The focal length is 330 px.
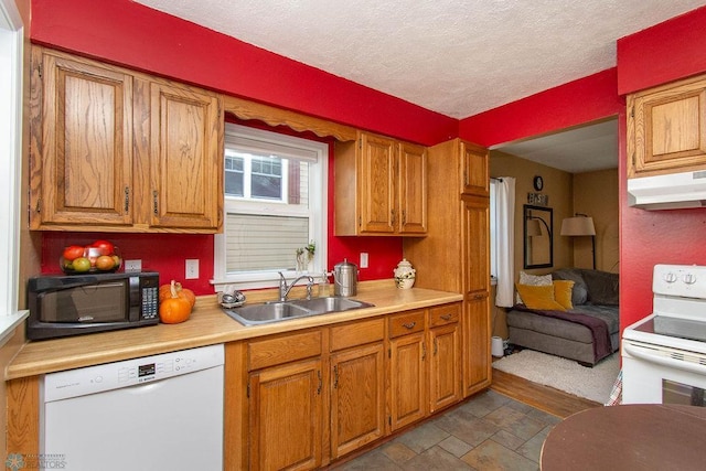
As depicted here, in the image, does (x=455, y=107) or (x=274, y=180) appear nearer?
(x=274, y=180)

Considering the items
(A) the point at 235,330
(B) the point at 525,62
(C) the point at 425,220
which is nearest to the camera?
(A) the point at 235,330

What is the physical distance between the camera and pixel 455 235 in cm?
267

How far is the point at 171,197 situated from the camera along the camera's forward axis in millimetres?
1729

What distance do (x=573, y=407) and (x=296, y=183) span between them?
9.34 ft

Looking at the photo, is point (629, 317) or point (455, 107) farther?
point (455, 107)

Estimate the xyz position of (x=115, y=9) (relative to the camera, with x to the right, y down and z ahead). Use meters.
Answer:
(-1.17, -1.11, 1.62)

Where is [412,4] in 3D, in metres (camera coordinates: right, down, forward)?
(0.30, -1.18, 1.69)

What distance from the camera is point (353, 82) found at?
2.48 metres

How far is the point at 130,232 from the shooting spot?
166 cm

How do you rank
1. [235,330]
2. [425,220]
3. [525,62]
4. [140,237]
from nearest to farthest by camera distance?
1. [235,330]
2. [140,237]
3. [525,62]
4. [425,220]

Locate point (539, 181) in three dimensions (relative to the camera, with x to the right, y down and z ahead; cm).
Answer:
(273, -79, 480)

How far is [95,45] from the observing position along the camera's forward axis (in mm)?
1551

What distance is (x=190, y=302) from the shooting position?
178 cm

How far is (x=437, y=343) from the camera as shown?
2441 millimetres

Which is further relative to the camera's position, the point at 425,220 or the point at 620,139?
the point at 425,220

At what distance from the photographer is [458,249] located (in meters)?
2.64

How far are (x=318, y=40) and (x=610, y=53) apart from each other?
1.87m

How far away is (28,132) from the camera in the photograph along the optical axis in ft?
4.51

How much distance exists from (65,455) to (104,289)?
65 centimetres

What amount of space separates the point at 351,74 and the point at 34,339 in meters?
2.31

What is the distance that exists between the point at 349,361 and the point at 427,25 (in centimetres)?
199

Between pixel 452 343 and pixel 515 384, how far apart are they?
1.03 metres
